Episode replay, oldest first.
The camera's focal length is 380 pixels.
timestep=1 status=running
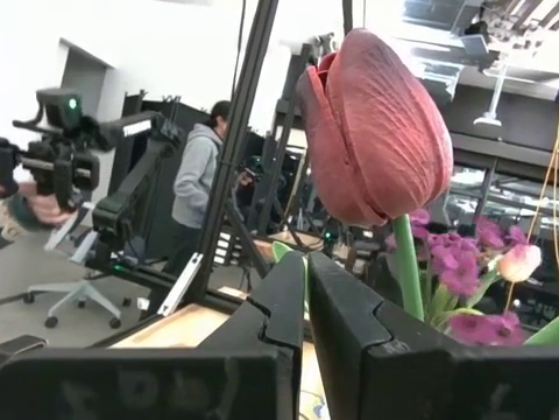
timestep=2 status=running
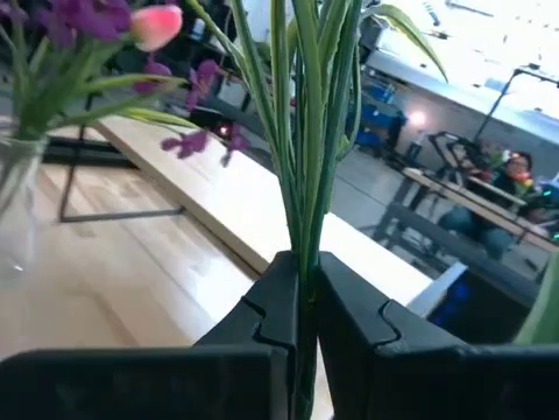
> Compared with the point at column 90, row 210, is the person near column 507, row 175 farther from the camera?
Yes.
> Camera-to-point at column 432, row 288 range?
11 inches.
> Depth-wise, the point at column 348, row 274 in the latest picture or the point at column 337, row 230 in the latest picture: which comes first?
The point at column 348, row 274 in the latest picture.
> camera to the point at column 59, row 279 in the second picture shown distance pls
15 inches.
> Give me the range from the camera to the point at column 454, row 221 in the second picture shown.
126 inches.
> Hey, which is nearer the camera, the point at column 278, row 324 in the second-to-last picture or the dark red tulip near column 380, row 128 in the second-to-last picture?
The point at column 278, row 324 in the second-to-last picture.
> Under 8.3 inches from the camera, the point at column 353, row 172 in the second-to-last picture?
Yes.
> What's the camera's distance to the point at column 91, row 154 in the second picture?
26 inches.
